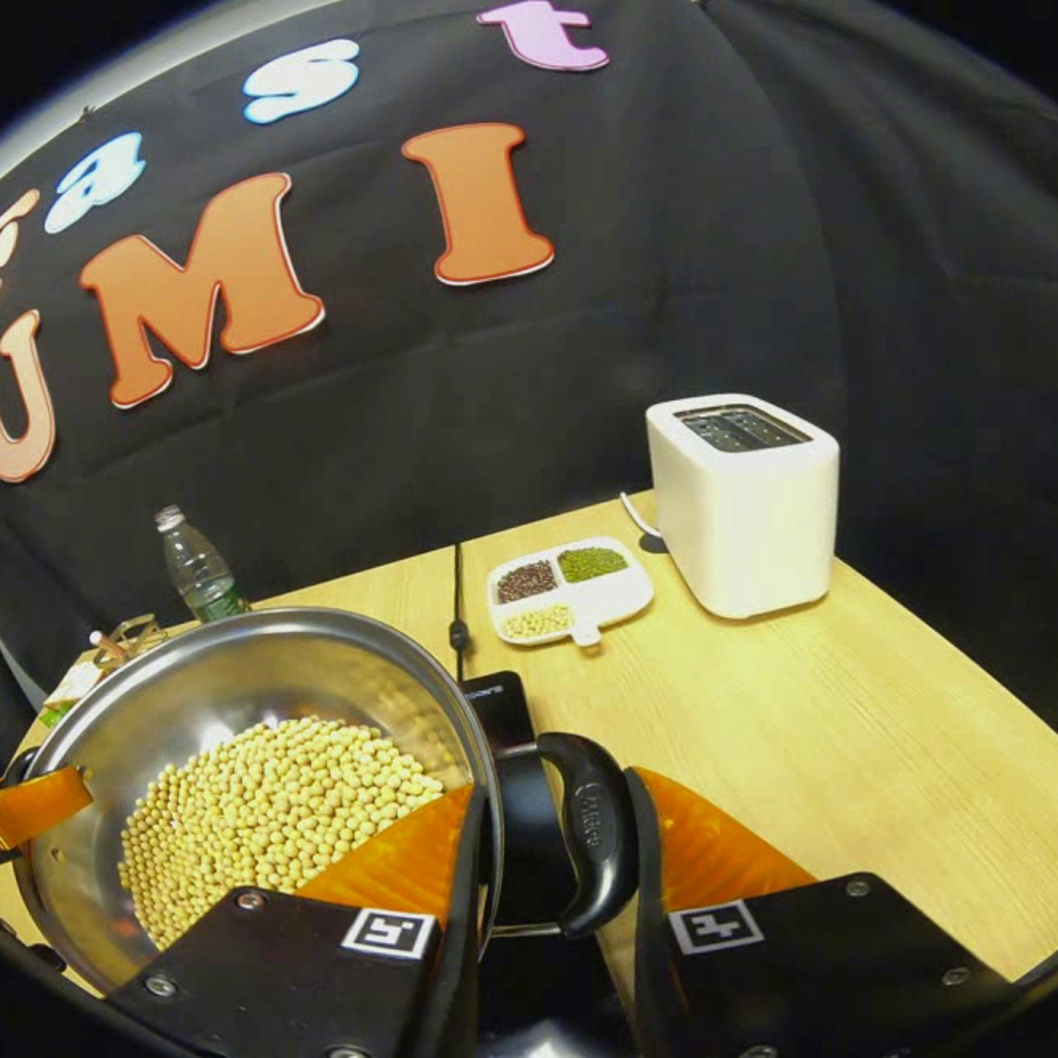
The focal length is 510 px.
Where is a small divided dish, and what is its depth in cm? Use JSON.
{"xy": [586, 604], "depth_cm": 46.8}
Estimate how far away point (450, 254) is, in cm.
55.6
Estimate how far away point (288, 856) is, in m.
0.162
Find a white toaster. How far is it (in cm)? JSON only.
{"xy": [742, 460], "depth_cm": 33.3}
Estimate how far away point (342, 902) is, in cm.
7.2
